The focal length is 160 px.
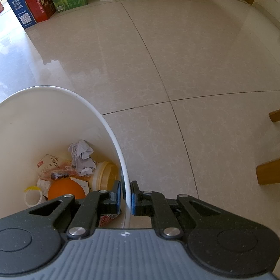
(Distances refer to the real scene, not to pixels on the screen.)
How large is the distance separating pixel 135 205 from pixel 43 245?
0.203 ft

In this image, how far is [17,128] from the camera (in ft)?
0.576

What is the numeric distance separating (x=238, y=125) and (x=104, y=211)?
1.469ft

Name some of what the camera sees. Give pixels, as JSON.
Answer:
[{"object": "round white plastic bin", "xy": [109, 129]}]

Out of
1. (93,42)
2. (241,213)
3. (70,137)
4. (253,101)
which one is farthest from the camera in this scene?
(93,42)

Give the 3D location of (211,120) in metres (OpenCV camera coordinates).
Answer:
(0.196, -0.054, 0.405)

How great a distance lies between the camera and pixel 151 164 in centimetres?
36.9

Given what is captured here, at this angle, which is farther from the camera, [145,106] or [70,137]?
[145,106]

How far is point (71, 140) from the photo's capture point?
0.230 meters

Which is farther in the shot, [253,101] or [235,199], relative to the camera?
[253,101]

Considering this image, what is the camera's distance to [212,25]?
0.573 m

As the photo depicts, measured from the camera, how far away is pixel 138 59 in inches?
18.81

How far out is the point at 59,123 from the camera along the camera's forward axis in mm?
197

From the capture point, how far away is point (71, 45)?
0.519 metres

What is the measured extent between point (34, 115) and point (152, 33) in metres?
0.558

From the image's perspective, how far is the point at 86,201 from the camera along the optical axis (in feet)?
0.262

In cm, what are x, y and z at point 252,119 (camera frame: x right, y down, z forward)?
(35.8, -6.9, 41.1)

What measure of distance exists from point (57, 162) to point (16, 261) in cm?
24.2
